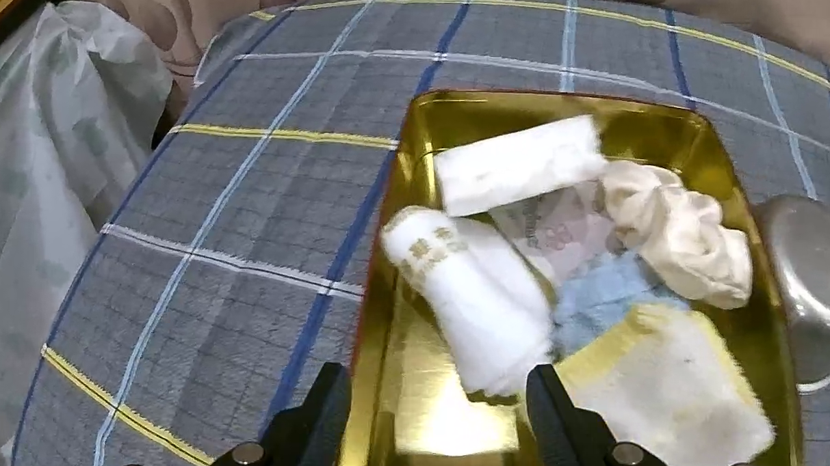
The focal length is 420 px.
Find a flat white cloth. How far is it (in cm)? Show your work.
Location: (519, 170)
Edge pixels: (511, 132), (529, 198)
Span in pixels = √((529 − 511)² + (198 − 132)²) = 68 px
Real span ≈ 2.8 cm
Distance from the camera = focal length × real span / span in pixels = 420 × 2.8 / 68 = 17.3 cm
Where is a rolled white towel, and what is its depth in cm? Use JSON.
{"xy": [480, 292], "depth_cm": 15.3}
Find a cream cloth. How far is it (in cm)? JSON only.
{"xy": [685, 232], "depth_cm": 14.7}
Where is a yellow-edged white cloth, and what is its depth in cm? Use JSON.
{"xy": [670, 389], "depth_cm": 11.2}
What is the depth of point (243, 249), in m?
0.232
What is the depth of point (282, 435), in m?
0.082
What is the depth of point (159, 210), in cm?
25.7
